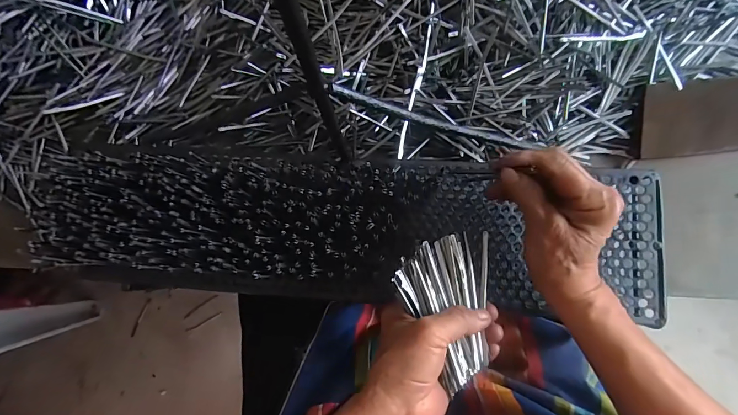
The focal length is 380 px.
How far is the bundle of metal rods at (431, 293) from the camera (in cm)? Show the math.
Endpoints: (449, 234), (451, 398)
Real size ≈ 13.5 cm
Apparent size = √((451 − 449)² + (398 − 234)²) = 164 px
Distance from the camera = focal length × real size ÷ apparent size = 380 × 13.5 ÷ 164 = 31.3 cm
